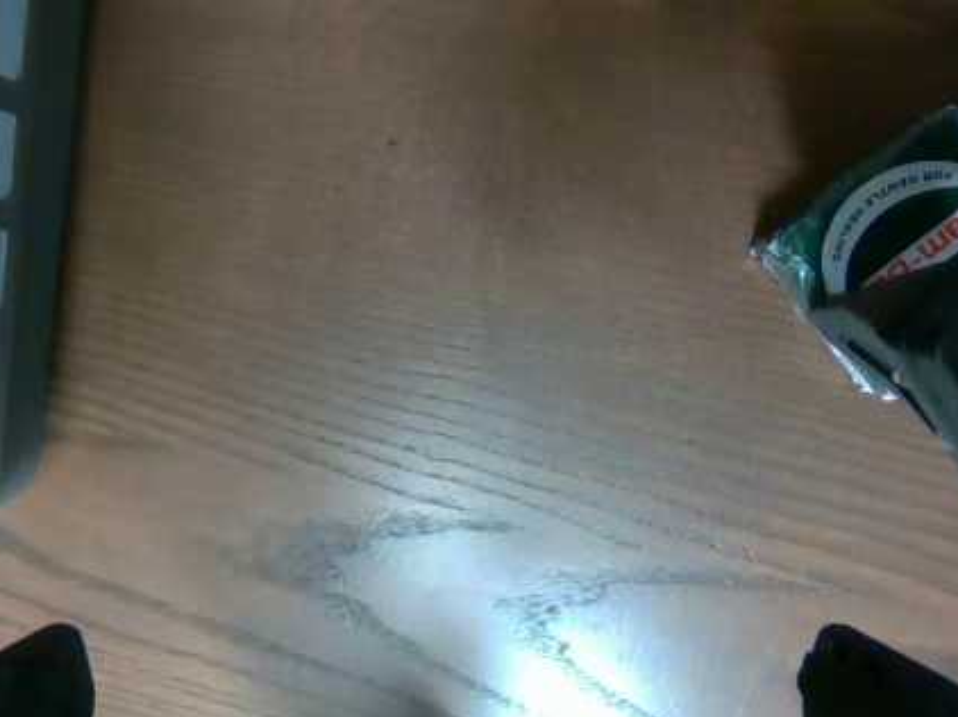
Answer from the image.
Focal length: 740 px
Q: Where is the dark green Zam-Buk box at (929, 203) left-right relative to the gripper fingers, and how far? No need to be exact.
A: 6 inches to the right
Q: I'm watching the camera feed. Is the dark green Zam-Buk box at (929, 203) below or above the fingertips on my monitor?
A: above
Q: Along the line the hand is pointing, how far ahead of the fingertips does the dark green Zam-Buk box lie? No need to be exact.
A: 6 inches
